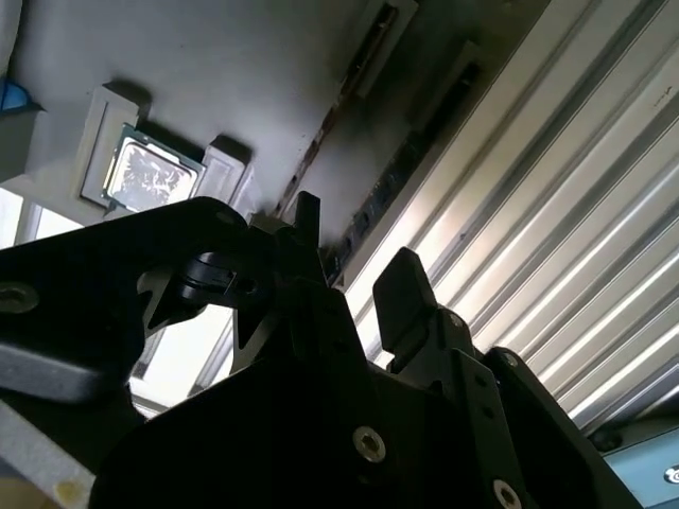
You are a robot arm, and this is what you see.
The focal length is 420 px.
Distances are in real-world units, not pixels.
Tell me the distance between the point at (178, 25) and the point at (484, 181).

roughly 14.7 centimeters

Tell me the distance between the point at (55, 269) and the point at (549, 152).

roughly 19.5 centimeters

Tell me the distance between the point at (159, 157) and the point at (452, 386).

roughly 14.9 centimeters

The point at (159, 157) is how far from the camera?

roughly 17.6 centimeters

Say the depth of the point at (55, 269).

roughly 7.1 centimeters

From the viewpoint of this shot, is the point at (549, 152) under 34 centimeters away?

yes

